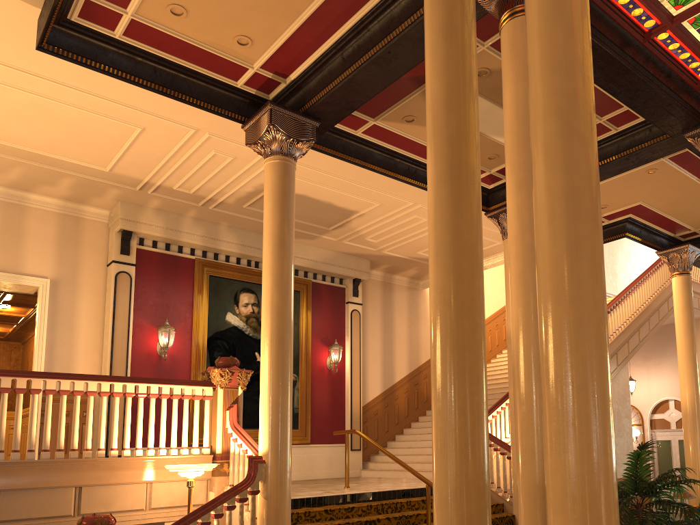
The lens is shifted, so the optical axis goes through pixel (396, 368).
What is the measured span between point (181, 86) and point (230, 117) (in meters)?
0.59

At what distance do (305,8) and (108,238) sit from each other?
6.40 metres

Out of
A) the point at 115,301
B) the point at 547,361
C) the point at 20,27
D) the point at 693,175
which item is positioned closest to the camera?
the point at 547,361

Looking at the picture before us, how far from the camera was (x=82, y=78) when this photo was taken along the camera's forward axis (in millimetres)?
6669

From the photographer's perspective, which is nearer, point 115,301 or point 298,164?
point 298,164

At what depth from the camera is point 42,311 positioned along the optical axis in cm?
947

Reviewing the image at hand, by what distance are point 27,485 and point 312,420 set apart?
22.1 ft

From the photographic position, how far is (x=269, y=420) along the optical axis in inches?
246

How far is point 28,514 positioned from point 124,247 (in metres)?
5.58

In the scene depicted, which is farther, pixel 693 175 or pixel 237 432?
pixel 693 175

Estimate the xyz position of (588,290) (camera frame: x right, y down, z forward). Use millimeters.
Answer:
(955, -389, 2983)

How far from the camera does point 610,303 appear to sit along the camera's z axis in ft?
45.1

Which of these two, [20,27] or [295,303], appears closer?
[20,27]

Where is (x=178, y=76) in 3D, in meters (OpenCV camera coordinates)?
(-2.38, -3.12, 6.36)

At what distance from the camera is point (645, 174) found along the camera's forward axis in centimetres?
914

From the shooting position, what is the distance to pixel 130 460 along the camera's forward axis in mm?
6499

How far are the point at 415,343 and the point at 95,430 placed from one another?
24.8 feet

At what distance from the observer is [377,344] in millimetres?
14004

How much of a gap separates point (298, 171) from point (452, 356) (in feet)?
21.1

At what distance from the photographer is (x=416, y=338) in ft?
48.7

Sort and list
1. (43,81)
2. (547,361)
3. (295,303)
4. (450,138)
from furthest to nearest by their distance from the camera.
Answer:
(295,303) → (43,81) → (450,138) → (547,361)

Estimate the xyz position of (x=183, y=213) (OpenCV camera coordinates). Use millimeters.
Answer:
(-3802, -2731, 10487)

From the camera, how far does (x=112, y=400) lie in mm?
9724
